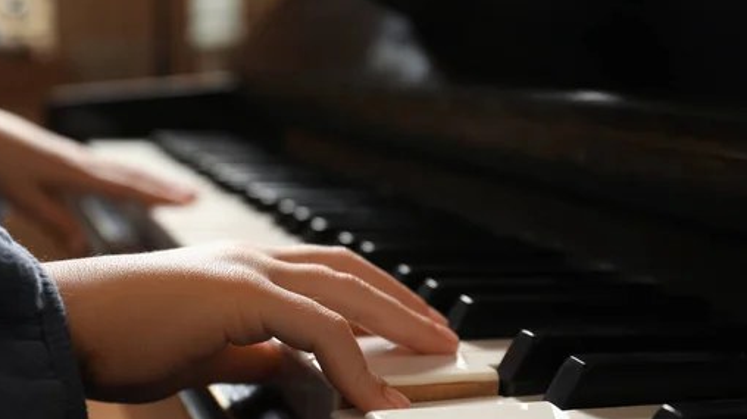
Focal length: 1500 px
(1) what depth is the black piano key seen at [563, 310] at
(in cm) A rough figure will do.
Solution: 53 centimeters
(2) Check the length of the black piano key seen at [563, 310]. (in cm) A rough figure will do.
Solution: 9 centimeters
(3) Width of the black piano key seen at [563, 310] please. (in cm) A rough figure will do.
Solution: 1 centimeter
